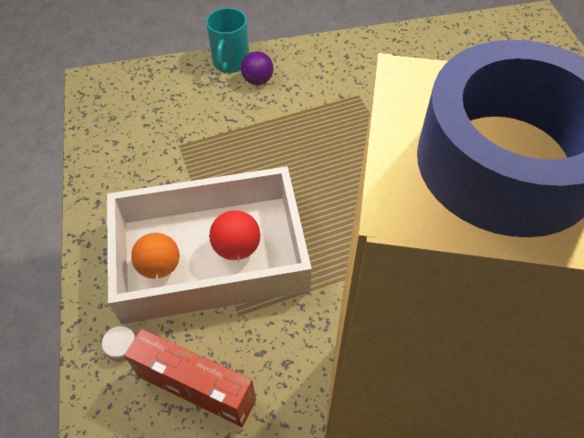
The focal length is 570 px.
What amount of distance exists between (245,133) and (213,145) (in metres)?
0.065

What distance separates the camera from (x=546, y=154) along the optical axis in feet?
1.165

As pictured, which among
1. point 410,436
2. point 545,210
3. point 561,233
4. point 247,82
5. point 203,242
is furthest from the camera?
point 247,82

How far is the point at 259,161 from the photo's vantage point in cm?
107.1

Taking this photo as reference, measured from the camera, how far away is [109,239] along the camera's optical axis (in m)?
0.890

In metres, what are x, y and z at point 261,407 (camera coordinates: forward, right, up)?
(0.819, -0.044, -0.269)

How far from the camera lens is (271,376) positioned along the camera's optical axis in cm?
84.4

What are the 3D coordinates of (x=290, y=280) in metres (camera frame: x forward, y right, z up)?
(0.877, -0.002, -0.094)

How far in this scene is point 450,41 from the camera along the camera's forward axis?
125.7 cm

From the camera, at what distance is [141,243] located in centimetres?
88.5

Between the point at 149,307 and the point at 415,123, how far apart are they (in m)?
0.608

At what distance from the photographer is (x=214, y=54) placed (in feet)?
3.868

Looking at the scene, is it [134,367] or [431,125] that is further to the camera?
[134,367]

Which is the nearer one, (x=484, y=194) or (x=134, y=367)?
(x=484, y=194)

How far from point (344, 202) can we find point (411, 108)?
642 mm

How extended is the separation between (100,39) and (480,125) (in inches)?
96.79

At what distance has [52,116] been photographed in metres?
2.259
